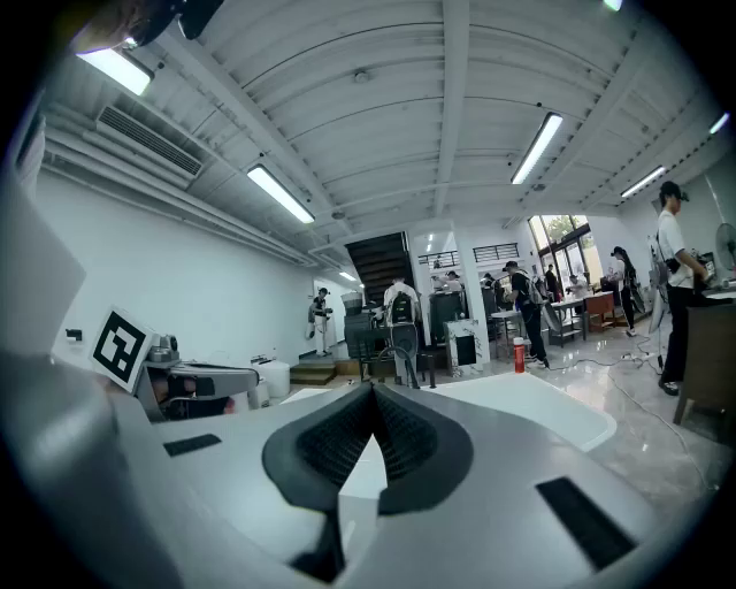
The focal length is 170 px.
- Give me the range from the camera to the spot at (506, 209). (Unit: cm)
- Relative to the camera, the spot at (506, 209) sits at a depth of 293.5 cm.
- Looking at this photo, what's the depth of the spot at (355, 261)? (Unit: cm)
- Along the camera's viewing axis, the spot at (355, 261) is 445.3 cm out.
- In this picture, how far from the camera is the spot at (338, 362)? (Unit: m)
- The distance between the lens and the spot at (338, 362) is 3.424 m.
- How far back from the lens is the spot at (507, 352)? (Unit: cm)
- The spot at (507, 352) appears at a camera distance of 254.8 cm.
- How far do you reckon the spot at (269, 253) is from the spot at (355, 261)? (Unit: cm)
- The spot at (355, 261) lies at a distance from the spot at (269, 253) of about 208.9 cm.
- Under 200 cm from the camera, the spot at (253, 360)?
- no
